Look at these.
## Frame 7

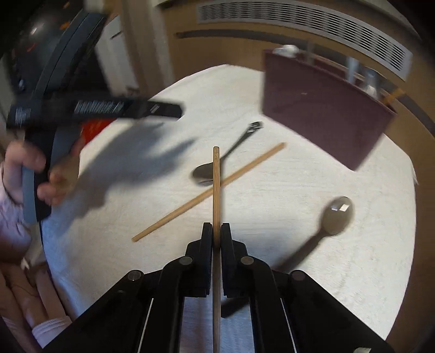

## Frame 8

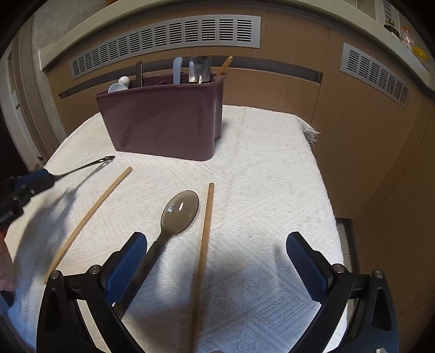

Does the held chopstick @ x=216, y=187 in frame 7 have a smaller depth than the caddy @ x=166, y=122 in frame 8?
Yes.

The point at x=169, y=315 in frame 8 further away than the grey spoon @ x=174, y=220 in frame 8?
No.

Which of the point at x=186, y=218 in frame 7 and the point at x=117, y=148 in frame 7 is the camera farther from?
The point at x=117, y=148 in frame 7.

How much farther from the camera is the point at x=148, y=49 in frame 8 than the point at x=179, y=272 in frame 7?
21.3 cm.

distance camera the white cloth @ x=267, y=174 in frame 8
20.7 cm.

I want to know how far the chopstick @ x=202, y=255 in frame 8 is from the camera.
13.8 cm.

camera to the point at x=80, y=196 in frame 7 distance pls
18.5 cm.

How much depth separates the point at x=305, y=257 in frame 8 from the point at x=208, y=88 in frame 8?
7.7 cm.

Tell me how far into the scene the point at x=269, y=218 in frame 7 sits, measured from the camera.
15.5 cm.

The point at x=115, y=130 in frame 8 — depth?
21.4 cm.

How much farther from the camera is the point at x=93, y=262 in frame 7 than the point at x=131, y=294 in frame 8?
2.7 cm.

